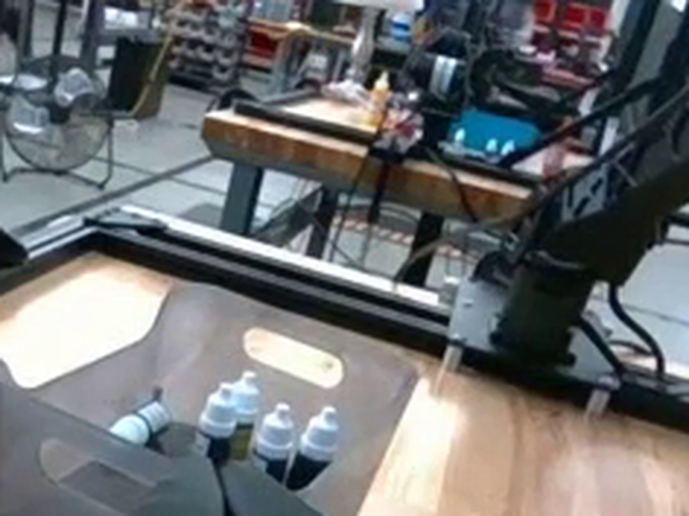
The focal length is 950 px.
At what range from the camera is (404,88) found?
163.3 cm

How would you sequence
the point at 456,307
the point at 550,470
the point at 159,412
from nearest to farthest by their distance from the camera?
the point at 159,412 < the point at 550,470 < the point at 456,307

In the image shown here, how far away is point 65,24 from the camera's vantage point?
4.30 meters

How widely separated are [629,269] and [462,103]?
2.915 feet

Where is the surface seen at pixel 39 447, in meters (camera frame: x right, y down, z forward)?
(-0.113, 0.070, 0.335)

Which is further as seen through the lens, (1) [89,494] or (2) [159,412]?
(2) [159,412]

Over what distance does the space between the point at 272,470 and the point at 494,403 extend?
27.2 cm

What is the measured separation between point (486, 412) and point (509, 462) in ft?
0.24

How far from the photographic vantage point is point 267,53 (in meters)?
4.64

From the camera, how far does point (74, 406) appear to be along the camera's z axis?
17.02 inches

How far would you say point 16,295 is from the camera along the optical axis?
0.65 metres

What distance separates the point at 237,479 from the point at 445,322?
2.335ft

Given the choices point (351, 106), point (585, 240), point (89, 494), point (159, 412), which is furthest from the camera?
point (351, 106)

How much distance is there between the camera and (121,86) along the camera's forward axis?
4267 mm

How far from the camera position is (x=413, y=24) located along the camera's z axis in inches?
71.98

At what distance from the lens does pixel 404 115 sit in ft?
5.10

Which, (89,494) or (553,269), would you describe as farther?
(553,269)

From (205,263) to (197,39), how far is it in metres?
4.05

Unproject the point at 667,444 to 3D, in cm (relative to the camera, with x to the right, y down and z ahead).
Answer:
(21.9, 13.2, 70.6)

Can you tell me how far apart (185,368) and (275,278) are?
10.92 inches

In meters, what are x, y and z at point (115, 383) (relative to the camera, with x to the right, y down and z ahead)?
(-0.116, 0.064, 0.467)

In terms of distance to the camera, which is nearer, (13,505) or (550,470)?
(13,505)

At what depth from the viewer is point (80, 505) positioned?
1.099ft
